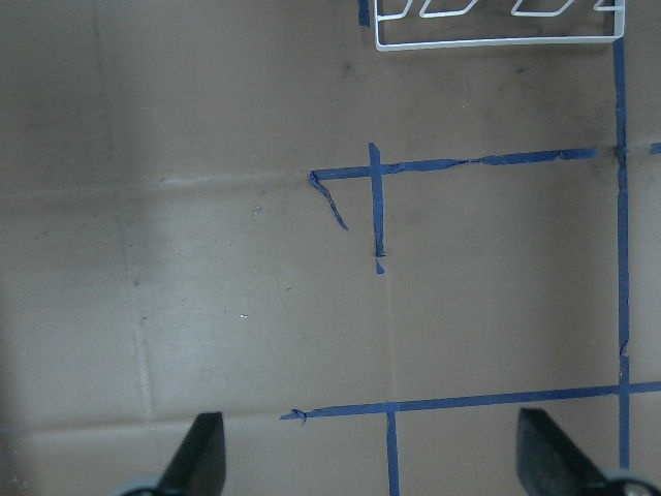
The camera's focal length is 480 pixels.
viewer distance to the point at 440,40: 45 centimetres
the point at 67,169 observed depth: 47 centimetres
range to the point at 99,416: 49 centimetres
the point at 412,119 depth value: 46 centimetres
the point at 412,119 distance from the point at 440,40: 8 centimetres
